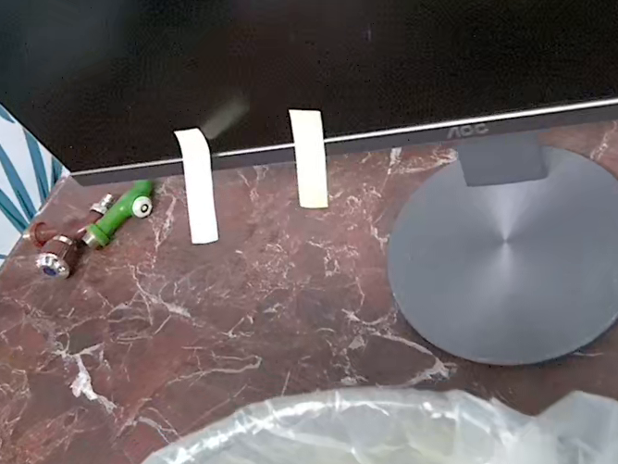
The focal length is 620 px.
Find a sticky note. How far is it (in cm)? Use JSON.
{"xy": [196, 155], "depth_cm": 42.6}
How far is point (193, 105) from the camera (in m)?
0.397
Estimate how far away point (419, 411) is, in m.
0.182
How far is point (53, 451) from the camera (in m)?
0.575
